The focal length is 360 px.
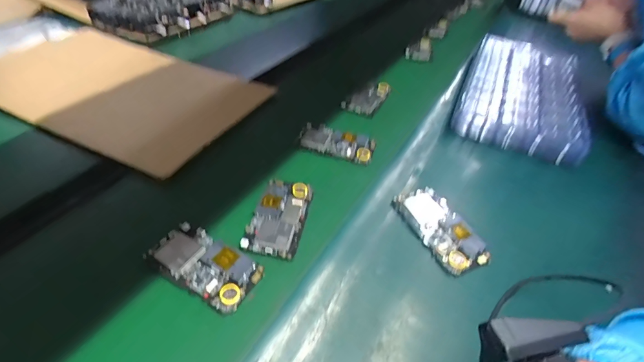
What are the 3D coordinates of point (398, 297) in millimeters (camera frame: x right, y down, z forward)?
(82, 126, 395)

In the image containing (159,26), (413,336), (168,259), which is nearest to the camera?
(413,336)

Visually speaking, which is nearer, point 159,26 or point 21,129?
point 21,129

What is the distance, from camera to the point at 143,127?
640mm

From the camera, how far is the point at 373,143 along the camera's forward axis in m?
0.59

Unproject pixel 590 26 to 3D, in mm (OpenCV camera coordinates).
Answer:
(605, -349, 835)

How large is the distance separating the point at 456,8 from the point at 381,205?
1.03 meters

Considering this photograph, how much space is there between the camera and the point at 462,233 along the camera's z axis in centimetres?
46.0

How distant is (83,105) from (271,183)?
0.35 meters

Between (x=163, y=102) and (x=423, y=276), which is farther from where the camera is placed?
(x=163, y=102)

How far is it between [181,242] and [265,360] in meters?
0.17

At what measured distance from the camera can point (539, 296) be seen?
1.279 ft

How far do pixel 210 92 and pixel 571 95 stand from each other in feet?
2.28

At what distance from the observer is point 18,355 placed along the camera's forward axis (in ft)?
1.62

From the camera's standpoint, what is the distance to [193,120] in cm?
68.7

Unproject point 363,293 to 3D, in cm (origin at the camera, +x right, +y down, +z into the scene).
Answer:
(4.5, 12.1, 39.1)

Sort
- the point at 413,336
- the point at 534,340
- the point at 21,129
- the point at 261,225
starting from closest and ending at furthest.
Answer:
1. the point at 534,340
2. the point at 413,336
3. the point at 261,225
4. the point at 21,129

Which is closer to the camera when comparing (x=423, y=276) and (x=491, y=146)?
(x=423, y=276)

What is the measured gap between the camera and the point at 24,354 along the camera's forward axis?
0.50 metres

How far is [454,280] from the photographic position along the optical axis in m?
0.42

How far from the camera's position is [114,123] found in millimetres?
611

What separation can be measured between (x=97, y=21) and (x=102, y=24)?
0.064 ft

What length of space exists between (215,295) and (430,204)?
0.29m
